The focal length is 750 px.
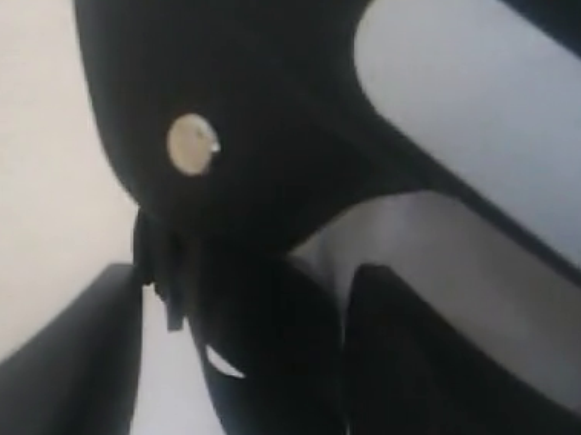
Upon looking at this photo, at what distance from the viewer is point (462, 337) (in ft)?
0.32

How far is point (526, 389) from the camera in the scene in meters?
0.08

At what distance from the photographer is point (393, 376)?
0.10 m

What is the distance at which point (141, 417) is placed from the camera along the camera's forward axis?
37.5 cm

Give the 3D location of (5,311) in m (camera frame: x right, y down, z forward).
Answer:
(-0.145, 0.048, 0.386)

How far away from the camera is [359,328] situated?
0.11 meters

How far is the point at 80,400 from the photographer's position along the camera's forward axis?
7.8 cm

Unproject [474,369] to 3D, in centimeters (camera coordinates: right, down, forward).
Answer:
(2.0, 1.7, 8.8)

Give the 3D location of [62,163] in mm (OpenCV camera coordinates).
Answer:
(-143, -34, 465)

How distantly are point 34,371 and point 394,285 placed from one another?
0.169 ft

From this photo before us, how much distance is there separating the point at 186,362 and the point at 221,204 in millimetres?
316

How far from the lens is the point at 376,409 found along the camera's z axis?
0.11 meters

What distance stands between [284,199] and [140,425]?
30.1 centimetres

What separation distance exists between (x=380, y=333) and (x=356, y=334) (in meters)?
0.01

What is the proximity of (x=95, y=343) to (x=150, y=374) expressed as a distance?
0.31 metres

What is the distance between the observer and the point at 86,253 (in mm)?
428

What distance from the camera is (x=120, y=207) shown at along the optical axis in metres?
0.46

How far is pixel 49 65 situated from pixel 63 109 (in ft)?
0.15
